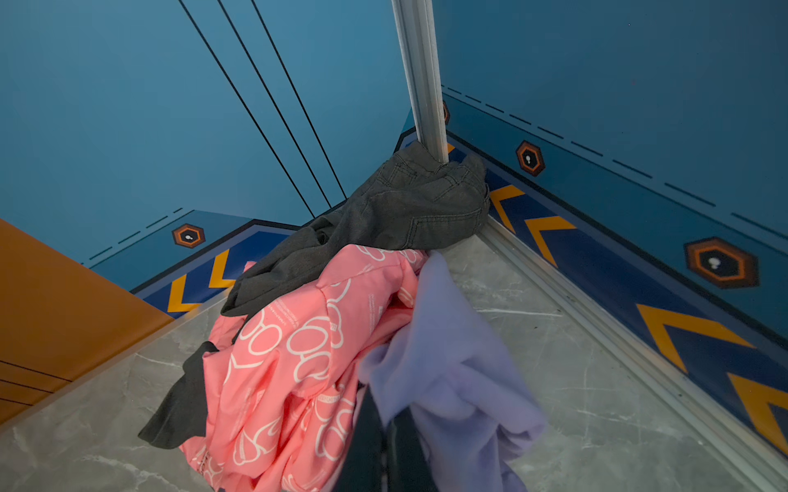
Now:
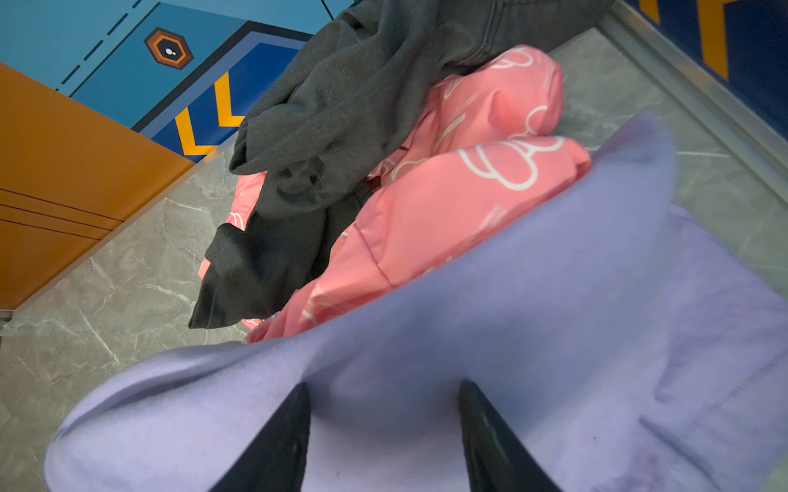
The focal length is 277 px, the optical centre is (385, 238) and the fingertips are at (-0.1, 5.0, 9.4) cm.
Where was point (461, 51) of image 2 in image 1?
[394, 246]
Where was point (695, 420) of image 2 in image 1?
out of view
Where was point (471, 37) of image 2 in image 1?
[399, 239]
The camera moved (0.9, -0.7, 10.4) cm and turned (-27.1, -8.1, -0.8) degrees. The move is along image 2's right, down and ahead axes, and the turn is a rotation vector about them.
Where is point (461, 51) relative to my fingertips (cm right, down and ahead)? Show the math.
Same point in image 1: (394, 246)
Lens distortion: small, but non-square pixels can throw off triangulation
Estimated depth ≈ 21.7 cm
Right of the camera ≈ 6.1 cm
Down from the camera ≈ -13.8 cm
From the fingertips = (right, down, depth) − fingertips = (6.1, -13.8, 21.7) − (-0.1, 5.0, 9.4) = (6.2, -18.8, 12.3) cm
Between the fingers? no
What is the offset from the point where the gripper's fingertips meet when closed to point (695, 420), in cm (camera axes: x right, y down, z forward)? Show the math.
Same point in image 1: out of view, so can't triangulate
Estimated depth ≈ 16.7 cm
Right of the camera ≈ 18.8 cm
Down from the camera ≈ 10.3 cm
From the fingertips = (right, down, depth) − fingertips = (18.8, 10.3, 16.7) − (-0.1, 5.0, 9.4) = (18.9, 5.3, 7.3) cm
Between the fingers? no
